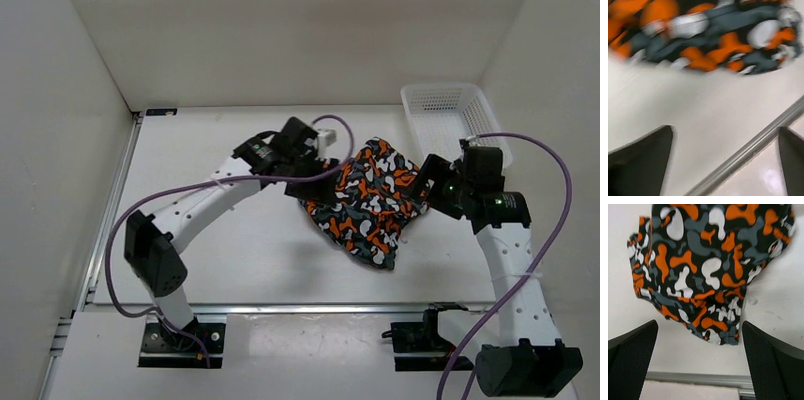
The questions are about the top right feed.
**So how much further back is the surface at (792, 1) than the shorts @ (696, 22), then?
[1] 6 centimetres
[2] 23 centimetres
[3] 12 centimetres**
3

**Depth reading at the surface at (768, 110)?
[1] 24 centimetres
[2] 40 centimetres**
2

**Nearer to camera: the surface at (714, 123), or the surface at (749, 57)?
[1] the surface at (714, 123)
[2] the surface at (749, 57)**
2

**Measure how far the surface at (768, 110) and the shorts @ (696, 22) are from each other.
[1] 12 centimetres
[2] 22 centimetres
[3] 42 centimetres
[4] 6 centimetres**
2

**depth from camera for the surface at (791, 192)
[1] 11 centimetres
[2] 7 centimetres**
1

